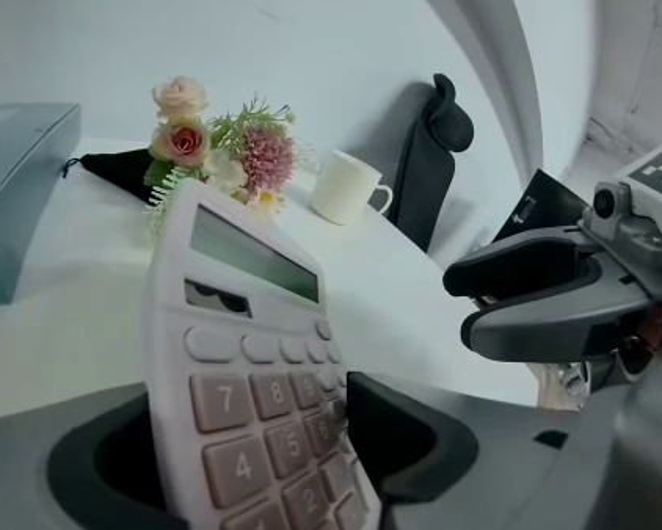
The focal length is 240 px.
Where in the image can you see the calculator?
[245,331]

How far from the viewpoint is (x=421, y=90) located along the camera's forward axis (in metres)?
0.650

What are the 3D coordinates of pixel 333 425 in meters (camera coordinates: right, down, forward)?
(0.004, 0.062, 0.083)

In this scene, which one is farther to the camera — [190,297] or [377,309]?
[377,309]

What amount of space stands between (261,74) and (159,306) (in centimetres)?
51.7

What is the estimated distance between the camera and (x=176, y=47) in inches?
10.00

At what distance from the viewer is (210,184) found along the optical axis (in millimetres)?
151

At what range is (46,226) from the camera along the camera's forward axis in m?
0.098

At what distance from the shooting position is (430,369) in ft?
0.723

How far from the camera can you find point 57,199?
120 millimetres

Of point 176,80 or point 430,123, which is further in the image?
point 430,123

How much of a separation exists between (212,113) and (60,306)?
0.440 metres

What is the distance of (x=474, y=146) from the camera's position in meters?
1.055

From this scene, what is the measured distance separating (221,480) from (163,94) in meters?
0.207

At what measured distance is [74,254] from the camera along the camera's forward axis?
0.338ft

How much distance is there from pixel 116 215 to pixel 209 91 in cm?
34.0

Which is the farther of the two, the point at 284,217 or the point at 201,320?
the point at 284,217

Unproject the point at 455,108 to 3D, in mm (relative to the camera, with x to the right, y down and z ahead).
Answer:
(419, -481, 668)
